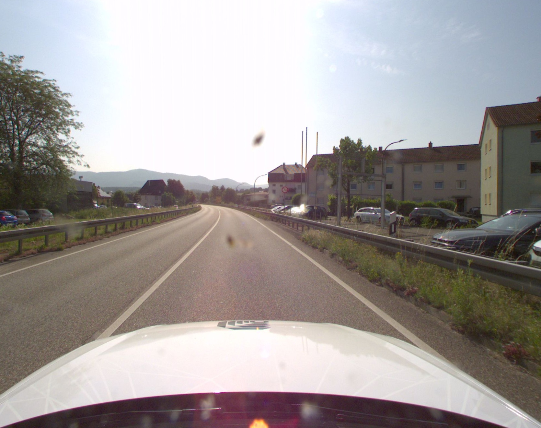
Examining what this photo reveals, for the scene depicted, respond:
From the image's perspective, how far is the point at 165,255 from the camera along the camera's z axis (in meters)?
9.13

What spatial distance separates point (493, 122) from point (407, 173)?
2081cm

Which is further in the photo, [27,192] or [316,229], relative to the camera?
[27,192]

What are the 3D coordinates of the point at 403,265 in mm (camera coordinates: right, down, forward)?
(2243, 863, 5727)

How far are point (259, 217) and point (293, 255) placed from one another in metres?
22.6

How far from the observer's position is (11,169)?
1087 inches

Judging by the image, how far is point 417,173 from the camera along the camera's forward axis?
2053 inches

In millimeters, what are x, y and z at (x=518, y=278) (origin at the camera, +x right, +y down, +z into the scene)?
(2828, 721, 3993)

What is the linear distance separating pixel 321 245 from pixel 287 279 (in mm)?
3869

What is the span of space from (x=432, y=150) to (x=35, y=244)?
56.7 metres

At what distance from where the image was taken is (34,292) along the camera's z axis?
5.27 m

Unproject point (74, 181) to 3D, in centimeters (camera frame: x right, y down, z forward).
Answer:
(-2316, -370, 3462)

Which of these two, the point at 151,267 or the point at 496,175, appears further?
the point at 496,175

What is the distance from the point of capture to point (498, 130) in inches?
1175

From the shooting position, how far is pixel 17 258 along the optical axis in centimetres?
847

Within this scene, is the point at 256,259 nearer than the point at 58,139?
Yes

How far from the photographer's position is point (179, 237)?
14.0 meters

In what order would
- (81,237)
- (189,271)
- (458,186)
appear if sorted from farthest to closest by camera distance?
(458,186) > (81,237) > (189,271)

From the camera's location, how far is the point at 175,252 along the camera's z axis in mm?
9682

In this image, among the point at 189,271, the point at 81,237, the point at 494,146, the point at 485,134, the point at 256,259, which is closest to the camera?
the point at 189,271

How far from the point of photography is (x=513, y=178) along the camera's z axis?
29.1 metres

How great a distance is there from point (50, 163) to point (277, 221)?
26.7 m

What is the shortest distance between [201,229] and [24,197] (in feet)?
83.5
